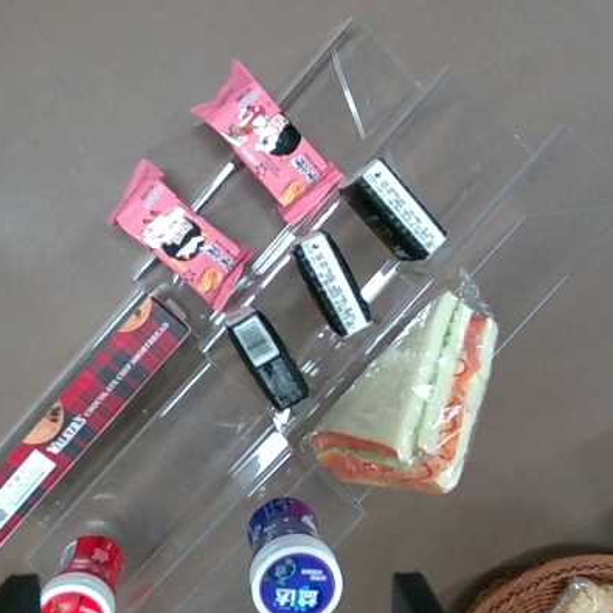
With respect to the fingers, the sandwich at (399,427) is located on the right.
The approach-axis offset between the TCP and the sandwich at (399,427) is 17.2 cm.
